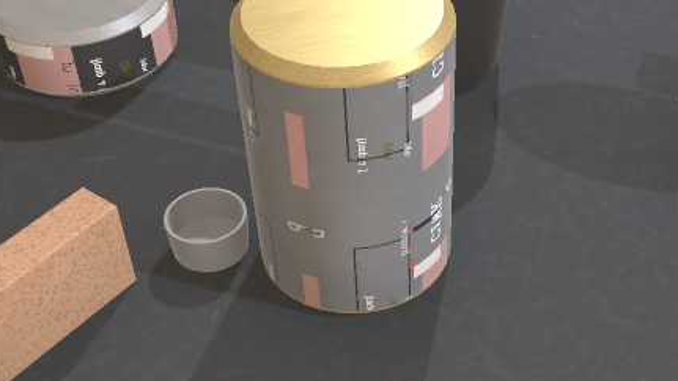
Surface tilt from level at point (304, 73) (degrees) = 44
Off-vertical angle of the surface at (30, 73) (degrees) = 0
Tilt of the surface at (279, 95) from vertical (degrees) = 0
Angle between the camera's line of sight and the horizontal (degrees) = 41
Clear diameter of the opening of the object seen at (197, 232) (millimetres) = 29
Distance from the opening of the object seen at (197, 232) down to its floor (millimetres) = 13
